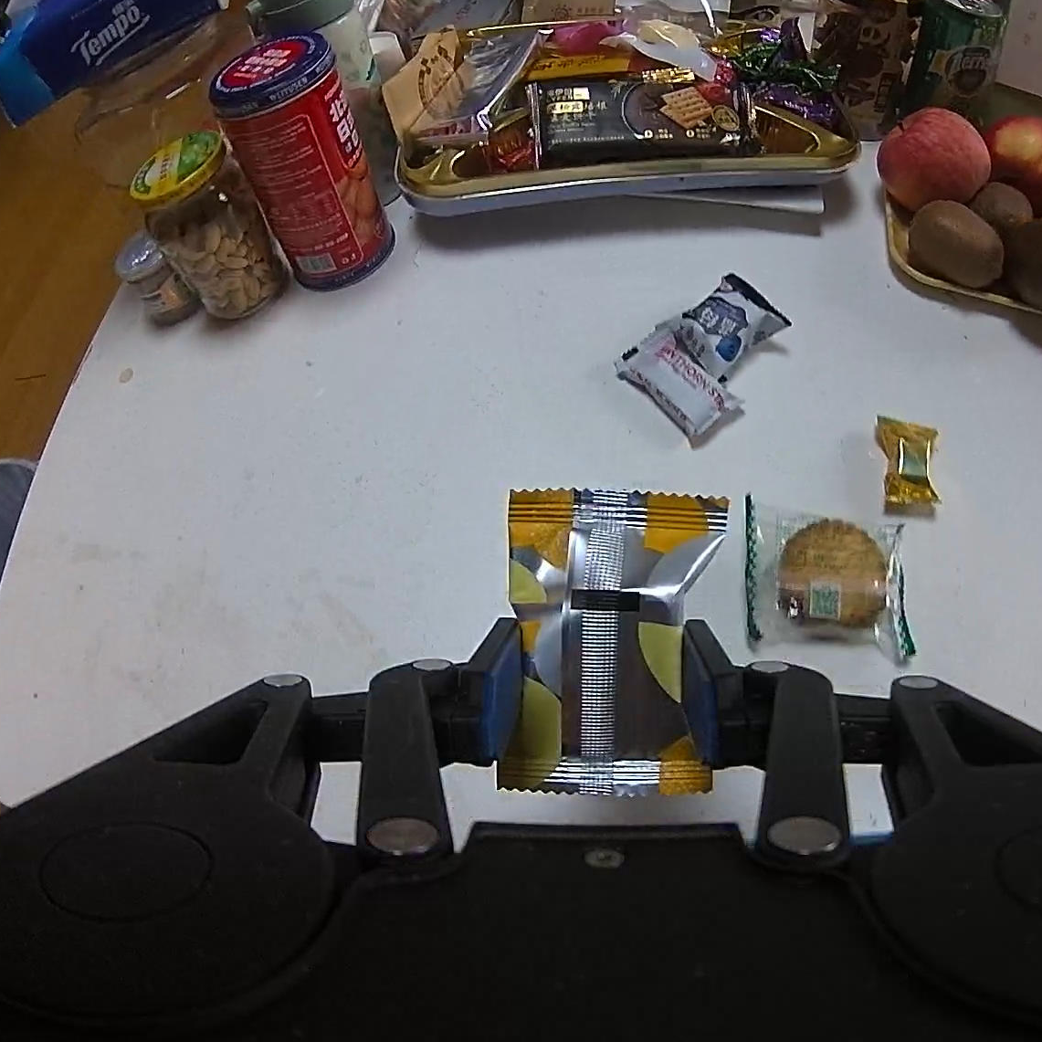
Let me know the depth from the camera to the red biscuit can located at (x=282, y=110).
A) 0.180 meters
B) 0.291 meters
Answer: B) 0.291 meters
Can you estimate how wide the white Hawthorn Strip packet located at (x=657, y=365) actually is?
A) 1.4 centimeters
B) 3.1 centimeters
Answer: B) 3.1 centimeters
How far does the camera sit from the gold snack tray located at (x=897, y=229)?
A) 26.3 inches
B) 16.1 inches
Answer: B) 16.1 inches
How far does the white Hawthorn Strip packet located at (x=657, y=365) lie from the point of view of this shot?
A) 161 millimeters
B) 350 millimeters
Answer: B) 350 millimeters
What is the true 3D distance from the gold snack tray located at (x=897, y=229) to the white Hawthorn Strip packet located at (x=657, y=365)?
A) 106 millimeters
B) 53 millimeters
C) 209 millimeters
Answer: C) 209 millimeters
